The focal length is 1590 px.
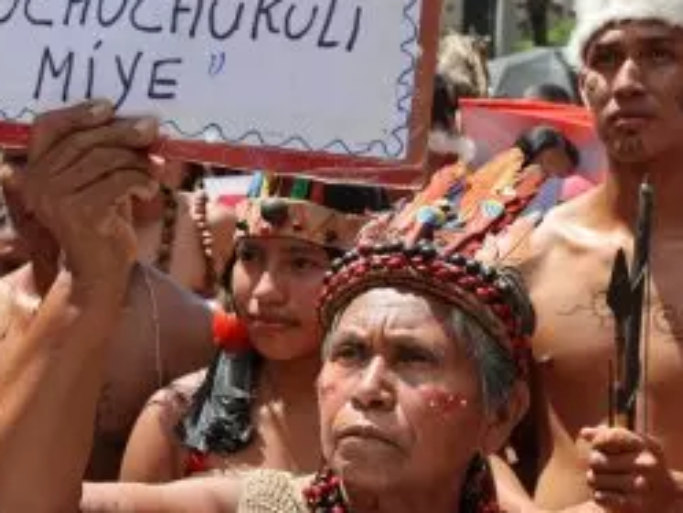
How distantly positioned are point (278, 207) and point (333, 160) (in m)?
1.19

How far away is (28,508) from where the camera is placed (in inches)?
82.2

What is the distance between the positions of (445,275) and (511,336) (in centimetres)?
14

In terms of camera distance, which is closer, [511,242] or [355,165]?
[355,165]

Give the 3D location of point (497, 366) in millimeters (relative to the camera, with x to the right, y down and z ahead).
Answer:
(232, 163, 2345)

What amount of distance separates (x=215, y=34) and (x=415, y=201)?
0.49 m

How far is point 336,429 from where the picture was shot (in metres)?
2.27

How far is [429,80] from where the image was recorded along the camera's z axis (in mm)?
2306

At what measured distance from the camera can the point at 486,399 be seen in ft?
7.65

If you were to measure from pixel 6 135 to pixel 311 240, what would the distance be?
1.30 meters

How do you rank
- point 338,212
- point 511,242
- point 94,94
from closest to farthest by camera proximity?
point 94,94
point 511,242
point 338,212

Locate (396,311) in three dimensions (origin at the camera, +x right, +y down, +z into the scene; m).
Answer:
(0.08, 0.08, 2.32)

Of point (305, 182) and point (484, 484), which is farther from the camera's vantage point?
point (305, 182)

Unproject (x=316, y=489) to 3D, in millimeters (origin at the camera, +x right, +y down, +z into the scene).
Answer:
(-36, 347, 2370)

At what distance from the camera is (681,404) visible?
3431 millimetres

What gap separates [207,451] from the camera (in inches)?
134

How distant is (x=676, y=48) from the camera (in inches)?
143

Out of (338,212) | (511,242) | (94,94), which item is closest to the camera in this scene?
(94,94)

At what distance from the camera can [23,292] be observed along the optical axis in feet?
14.1

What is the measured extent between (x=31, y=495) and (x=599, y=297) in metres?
1.72

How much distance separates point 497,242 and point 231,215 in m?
2.94

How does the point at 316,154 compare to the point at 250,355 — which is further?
the point at 250,355

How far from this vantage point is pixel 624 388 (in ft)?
8.23
